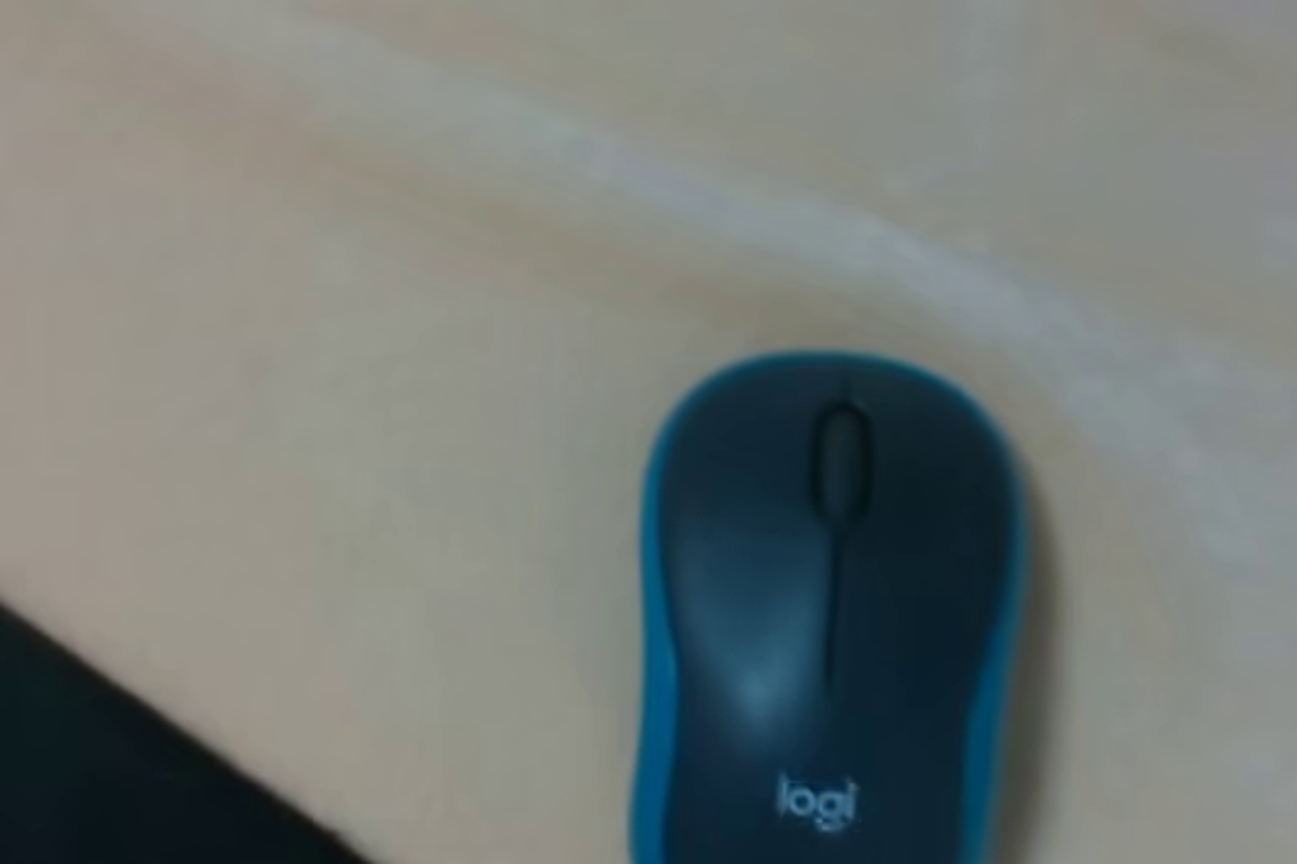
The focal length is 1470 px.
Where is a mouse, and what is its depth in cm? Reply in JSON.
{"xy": [835, 502], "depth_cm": 21.4}
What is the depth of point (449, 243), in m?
0.24
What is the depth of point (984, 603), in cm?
21.6
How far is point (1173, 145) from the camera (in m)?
0.24
